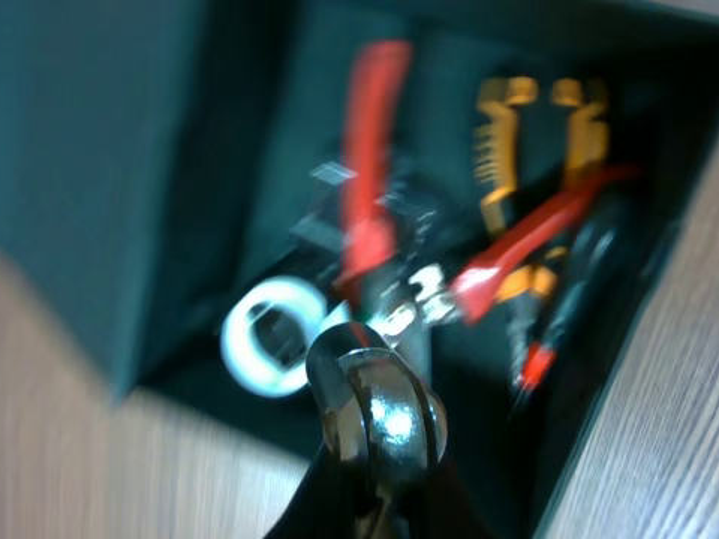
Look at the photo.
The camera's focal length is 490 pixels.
### I'd like to know which is nearer the camera: the spot at pixel 608,214 or the spot at pixel 186,264.
The spot at pixel 608,214.

### Give the depth of the spot at pixel 304,488 relative to the camera.
Around 67 millimeters.

### Which is closest to the camera between the spot at pixel 382,439 and the spot at pixel 713,198?
The spot at pixel 382,439.

### The spot at pixel 192,261 — depth?
Around 232 millimeters.

### From the spot at pixel 713,198, how far is the spot at pixel 608,214?
Around 61 millimeters.

### How much distance separates the camera from the spot at pixel 357,62?
Around 238 millimeters.

